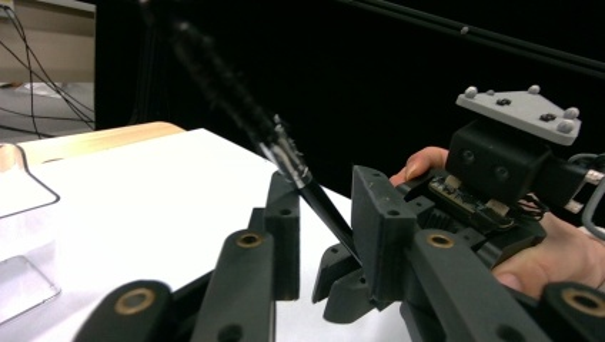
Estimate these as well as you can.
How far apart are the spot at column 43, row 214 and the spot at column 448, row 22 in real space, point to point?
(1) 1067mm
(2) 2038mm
(1)

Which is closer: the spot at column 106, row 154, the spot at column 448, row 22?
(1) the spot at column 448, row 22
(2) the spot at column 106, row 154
(2)

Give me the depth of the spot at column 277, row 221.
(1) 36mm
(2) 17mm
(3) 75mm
(3)

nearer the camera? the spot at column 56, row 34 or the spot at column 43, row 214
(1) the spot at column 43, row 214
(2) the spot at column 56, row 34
(1)

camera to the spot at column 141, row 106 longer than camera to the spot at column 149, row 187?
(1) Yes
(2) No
(1)

